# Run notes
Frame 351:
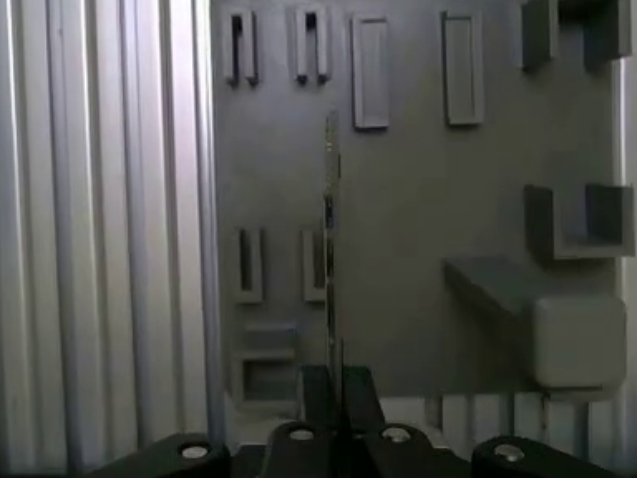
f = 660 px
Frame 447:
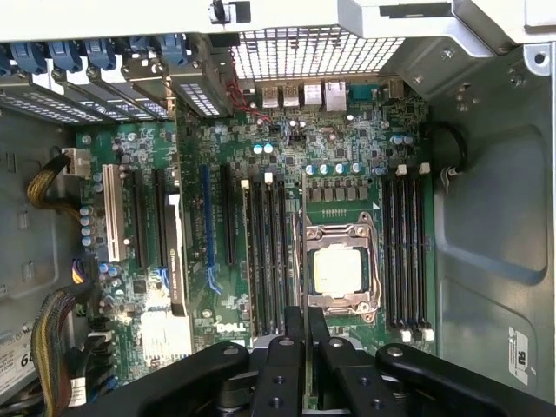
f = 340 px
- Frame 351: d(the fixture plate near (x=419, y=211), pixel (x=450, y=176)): 0.024 meters
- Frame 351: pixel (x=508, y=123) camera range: 0.339 meters
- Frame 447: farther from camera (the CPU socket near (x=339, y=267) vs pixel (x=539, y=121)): The CPU socket near (x=339, y=267)
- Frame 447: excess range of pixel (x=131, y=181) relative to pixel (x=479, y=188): 0.064 meters
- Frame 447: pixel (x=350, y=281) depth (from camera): 0.308 meters
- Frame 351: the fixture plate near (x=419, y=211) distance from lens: 0.343 meters
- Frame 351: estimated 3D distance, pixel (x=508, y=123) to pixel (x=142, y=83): 0.194 meters
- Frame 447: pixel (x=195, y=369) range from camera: 0.090 meters
